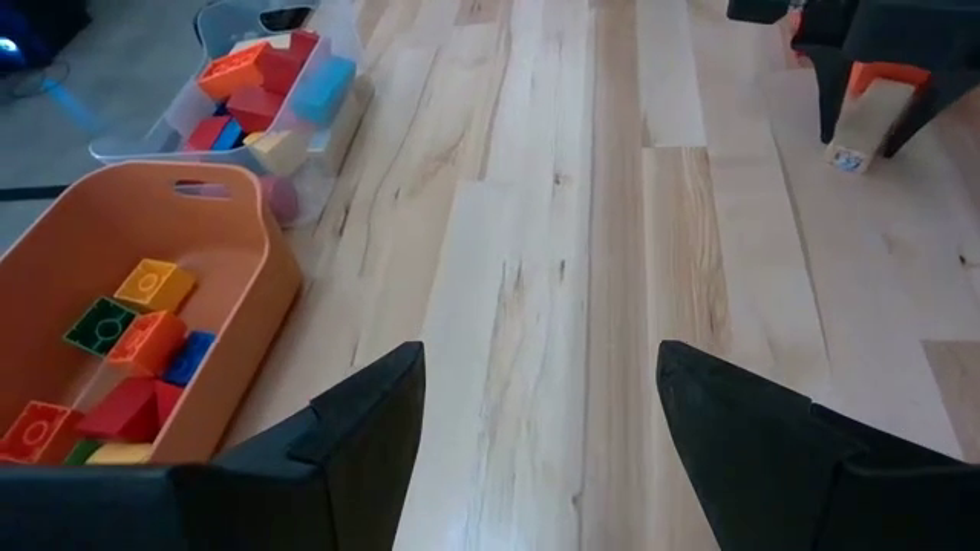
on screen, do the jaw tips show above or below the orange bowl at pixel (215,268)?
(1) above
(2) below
(2) below
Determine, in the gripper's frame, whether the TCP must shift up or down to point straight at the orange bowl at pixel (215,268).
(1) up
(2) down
(2) down
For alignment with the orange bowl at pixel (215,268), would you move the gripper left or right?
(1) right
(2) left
(2) left
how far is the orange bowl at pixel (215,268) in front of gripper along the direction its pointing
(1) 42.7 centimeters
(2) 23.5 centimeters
(2) 23.5 centimeters
